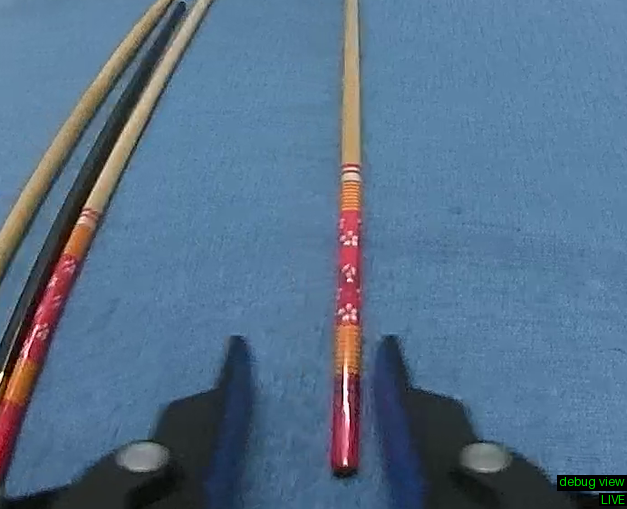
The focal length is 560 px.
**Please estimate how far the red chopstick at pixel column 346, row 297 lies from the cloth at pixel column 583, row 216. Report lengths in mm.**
75 mm.

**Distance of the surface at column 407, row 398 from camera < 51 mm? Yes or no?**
No.

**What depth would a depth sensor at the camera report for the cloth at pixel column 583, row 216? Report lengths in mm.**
151 mm.

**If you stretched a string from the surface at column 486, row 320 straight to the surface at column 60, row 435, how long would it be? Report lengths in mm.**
112 mm.

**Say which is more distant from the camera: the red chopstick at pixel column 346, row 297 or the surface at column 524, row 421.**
The red chopstick at pixel column 346, row 297.

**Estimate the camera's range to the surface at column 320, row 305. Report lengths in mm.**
143 mm.

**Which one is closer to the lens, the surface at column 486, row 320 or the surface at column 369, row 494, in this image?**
The surface at column 369, row 494.

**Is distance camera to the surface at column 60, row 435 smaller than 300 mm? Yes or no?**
Yes.

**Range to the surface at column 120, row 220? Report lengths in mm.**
168 mm.

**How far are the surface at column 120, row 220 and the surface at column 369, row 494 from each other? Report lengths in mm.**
111 mm.

